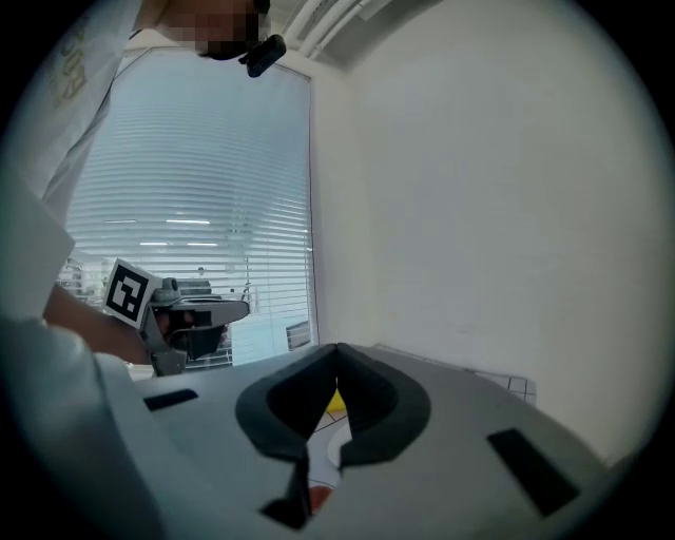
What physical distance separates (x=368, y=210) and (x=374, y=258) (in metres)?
0.233

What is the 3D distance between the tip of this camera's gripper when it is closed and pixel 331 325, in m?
0.486

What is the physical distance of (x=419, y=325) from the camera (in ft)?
1.742

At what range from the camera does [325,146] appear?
617 mm

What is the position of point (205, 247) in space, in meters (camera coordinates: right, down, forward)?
(-0.382, -0.061, 0.381)

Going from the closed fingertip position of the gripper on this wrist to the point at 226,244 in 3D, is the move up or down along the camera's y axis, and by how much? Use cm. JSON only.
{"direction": "up", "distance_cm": 12.5}

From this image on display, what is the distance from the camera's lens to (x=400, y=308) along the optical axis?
23.68 inches

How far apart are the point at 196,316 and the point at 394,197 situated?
692 millimetres

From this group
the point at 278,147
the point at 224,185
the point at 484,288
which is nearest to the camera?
the point at 484,288

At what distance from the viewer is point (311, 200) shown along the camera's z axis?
55.9 cm

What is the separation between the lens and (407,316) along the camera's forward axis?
1.878ft

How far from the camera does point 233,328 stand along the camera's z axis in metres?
0.419

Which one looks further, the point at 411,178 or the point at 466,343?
the point at 411,178

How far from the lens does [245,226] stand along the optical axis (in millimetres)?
451

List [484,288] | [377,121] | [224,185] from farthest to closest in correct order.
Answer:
[377,121] → [224,185] → [484,288]

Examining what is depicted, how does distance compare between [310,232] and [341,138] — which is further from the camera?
[341,138]

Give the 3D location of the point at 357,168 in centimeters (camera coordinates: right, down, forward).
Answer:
(10.1, -51.0, 72.9)

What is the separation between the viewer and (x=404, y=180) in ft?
1.804

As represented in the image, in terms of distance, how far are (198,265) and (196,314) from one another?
1.080ft

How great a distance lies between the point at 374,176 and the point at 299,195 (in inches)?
14.63

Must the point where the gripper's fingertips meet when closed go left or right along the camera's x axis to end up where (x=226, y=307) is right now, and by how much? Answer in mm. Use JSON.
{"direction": "left", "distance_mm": 129}

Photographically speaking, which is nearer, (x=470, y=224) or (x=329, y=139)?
(x=470, y=224)

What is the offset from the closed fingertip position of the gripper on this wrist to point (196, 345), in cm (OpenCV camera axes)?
(-16.6, 4.2, 4.0)

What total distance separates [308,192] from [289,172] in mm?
110

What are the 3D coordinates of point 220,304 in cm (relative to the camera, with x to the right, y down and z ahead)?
(-14.1, 4.4, 16.5)

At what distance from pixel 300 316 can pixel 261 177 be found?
513 mm

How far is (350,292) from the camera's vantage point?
63.5 centimetres
